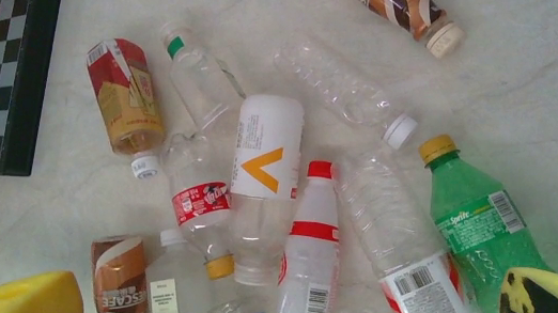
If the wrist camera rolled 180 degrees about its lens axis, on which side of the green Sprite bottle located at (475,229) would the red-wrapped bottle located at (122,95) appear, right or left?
right
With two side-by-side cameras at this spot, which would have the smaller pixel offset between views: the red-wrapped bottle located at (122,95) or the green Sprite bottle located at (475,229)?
the red-wrapped bottle
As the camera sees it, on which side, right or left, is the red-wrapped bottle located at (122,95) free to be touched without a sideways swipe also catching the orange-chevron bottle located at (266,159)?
left
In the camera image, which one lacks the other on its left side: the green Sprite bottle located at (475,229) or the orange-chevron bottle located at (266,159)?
the orange-chevron bottle
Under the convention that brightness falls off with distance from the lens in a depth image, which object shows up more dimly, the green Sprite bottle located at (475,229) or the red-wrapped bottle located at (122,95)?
the red-wrapped bottle
